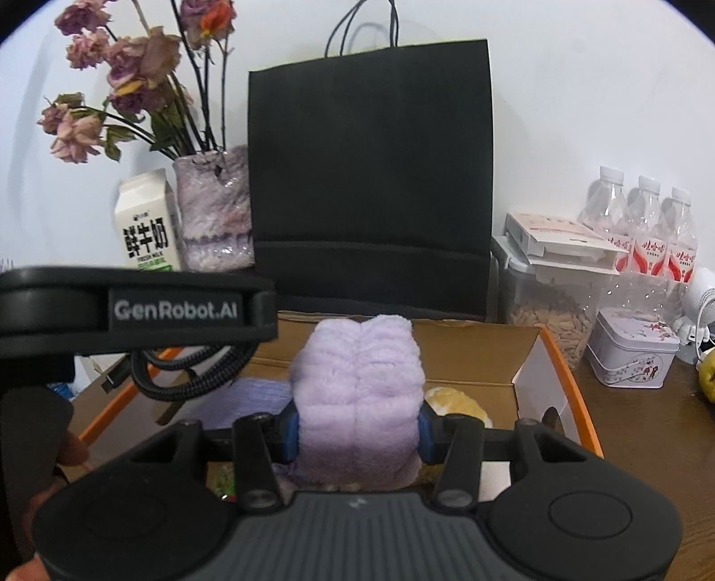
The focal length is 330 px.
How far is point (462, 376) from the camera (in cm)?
31.1
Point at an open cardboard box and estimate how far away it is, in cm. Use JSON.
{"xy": [554, 358], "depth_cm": 23.1}
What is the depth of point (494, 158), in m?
0.34
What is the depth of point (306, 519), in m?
0.05
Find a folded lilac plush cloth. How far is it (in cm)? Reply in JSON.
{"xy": [358, 385], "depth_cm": 11.8}
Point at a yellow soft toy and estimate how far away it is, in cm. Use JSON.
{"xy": [456, 402], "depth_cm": 21.1}
